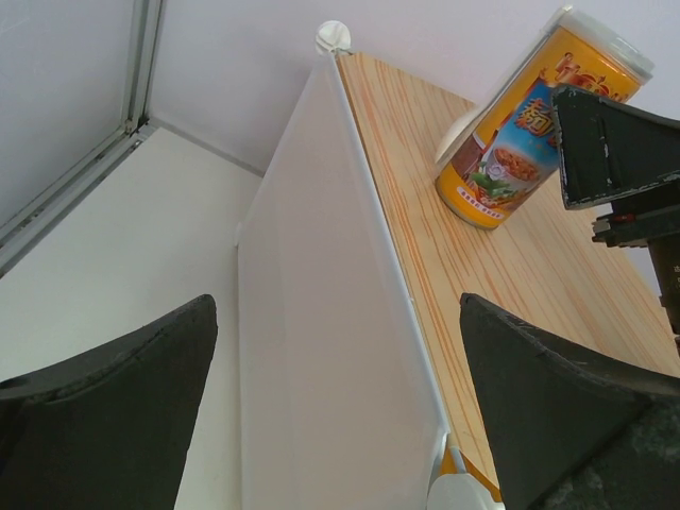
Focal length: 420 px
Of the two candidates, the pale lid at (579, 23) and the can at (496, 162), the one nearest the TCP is the can.
